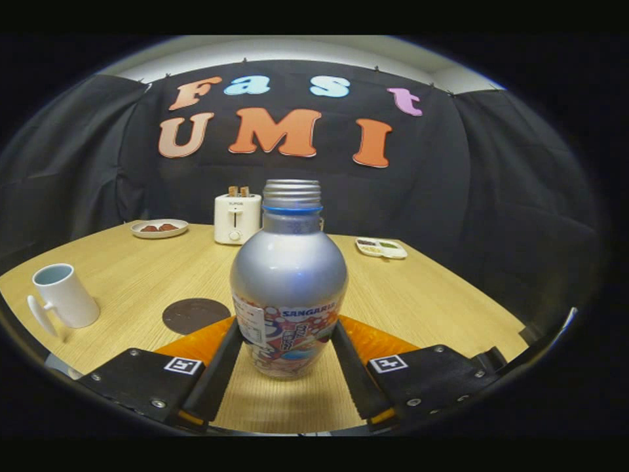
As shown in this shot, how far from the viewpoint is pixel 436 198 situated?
34.51 inches

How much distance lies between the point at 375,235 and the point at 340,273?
0.87m

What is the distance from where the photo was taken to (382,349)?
0.10 metres

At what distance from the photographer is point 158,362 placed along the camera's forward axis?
0.06 metres

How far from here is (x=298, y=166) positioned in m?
0.84

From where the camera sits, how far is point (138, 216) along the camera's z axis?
0.80 m

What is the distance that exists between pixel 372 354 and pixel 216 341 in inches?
3.54

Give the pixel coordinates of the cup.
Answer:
(63, 295)

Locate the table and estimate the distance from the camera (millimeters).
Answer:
(432, 295), 399 millimeters

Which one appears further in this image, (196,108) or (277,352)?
(196,108)

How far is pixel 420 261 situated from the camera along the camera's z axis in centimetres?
64.3

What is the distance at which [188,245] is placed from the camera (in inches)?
20.86

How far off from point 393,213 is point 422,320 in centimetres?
69.1

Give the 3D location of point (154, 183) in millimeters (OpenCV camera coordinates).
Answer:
(-771, -312, 789)

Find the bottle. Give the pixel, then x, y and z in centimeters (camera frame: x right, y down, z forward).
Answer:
[288,282], at (-1.2, 2.5, 9.6)

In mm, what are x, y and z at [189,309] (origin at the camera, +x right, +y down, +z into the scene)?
(-181, 126, 254)

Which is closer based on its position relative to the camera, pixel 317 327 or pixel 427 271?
pixel 317 327

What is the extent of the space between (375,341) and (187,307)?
0.908ft

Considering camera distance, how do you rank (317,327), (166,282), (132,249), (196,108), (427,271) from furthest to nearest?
(196,108) → (427,271) → (132,249) → (166,282) → (317,327)

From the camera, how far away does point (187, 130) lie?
2.429 ft
